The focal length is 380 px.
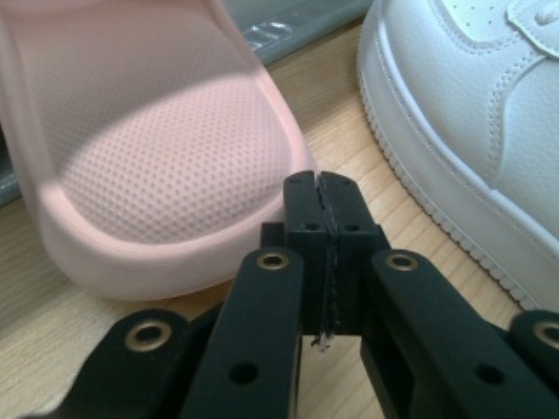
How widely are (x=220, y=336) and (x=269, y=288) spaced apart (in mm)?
12

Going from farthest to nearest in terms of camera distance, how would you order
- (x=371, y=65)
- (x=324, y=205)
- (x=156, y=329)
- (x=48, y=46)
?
(x=371, y=65) > (x=48, y=46) > (x=324, y=205) > (x=156, y=329)

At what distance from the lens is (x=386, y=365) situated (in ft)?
0.24

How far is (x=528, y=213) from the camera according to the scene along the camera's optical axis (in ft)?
0.41

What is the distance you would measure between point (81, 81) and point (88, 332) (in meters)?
0.08

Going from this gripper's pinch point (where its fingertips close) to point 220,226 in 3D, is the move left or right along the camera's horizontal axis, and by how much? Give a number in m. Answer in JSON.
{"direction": "left", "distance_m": 0.028}

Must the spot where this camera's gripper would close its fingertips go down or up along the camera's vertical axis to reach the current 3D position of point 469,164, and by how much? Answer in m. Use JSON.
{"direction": "up", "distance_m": 0.019}

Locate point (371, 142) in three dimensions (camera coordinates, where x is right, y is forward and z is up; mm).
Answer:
(44, 180, 32)

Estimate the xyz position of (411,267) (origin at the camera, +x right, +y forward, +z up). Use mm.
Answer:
(25, 72, -11)

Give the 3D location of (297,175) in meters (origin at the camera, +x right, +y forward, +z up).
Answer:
(0.005, 0.098, 0.009)

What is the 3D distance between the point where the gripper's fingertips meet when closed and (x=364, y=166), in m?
0.07

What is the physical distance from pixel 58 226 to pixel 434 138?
0.426 ft

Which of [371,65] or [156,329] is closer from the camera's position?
[156,329]

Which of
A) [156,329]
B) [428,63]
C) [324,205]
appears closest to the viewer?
[156,329]

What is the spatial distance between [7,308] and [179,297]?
5.5cm

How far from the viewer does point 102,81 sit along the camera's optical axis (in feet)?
0.36

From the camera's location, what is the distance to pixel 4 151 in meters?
0.14

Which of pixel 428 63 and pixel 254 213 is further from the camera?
pixel 428 63

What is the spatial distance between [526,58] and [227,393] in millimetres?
140

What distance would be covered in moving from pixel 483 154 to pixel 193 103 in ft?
0.33

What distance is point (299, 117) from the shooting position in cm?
18.2

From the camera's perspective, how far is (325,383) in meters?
0.12

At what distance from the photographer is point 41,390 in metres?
0.11

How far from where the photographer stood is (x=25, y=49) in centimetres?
11.8

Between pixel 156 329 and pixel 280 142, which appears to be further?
pixel 280 142

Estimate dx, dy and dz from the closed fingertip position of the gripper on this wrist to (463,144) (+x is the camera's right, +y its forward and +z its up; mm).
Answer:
(55, 26, 26)

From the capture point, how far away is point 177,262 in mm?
89
